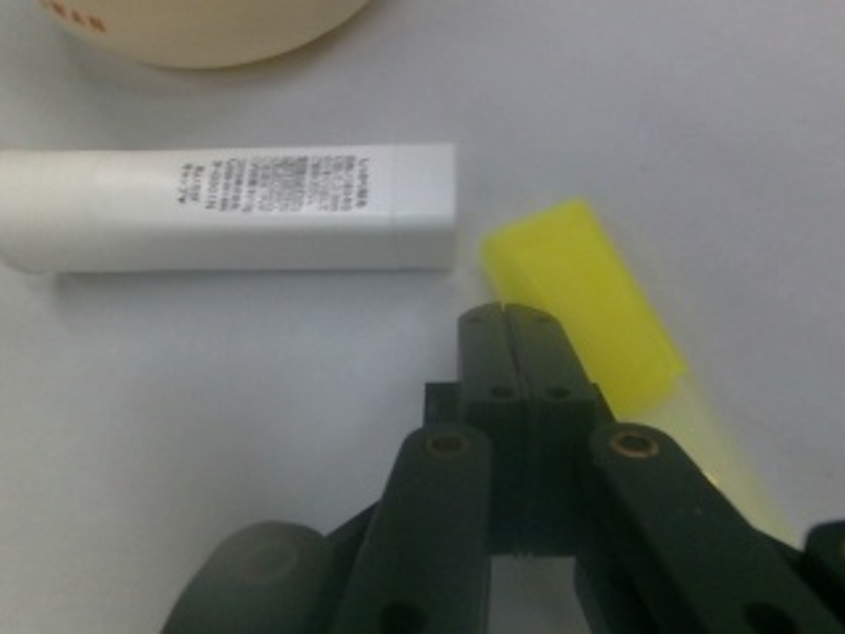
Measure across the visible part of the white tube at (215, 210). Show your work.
Actual size ~ 2.2 cm
Edge pixels: (215, 150), (216, 266)
Apparent size = sqrt((216 - 215)**2 + (266 - 150)**2) = 116 px
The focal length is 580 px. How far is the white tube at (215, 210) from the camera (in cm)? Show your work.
Depth = focal length * actual size / apparent size = 580 * 2.2 / 116 = 11.0 cm
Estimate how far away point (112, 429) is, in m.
0.11
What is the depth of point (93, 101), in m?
0.14
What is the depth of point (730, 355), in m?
0.11
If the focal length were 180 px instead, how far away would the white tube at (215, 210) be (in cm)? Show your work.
Depth = focal length * actual size / apparent size = 180 * 2.2 / 116 = 3.4 cm
